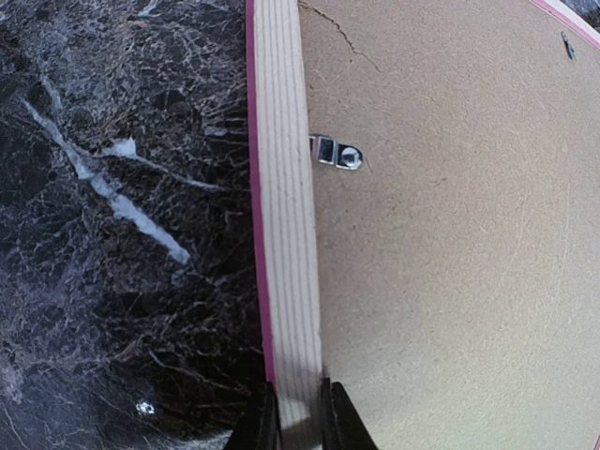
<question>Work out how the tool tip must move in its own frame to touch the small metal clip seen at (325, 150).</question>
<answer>Right by 8 millimetres / up by 68 millimetres / forward by 40 millimetres.</answer>
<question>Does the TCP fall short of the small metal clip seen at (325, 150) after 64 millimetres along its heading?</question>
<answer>No.</answer>
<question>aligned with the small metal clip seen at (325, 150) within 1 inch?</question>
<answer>No.</answer>
